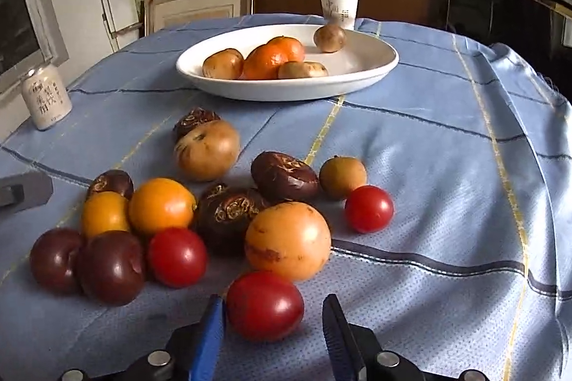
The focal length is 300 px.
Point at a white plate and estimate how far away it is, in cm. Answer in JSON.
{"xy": [366, 59], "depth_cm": 32.1}
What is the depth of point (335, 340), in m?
0.099
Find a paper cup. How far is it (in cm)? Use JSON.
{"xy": [339, 5], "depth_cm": 40.8}
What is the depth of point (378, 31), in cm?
46.2
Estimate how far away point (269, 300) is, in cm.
11.4
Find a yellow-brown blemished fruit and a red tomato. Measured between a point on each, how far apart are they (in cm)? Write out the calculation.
Yellow-brown blemished fruit: pixel (287, 241), depth ≈ 13.0 cm
Red tomato: pixel (266, 307), depth ≈ 11.3 cm
Gap across the image ≈ 2.6 cm
Depth gap = 13.0 − 11.3 = 1.7 cm
Distance = √(gap across the image² + depth gap²) = √(2.6² + 1.7²) = 3.1 cm
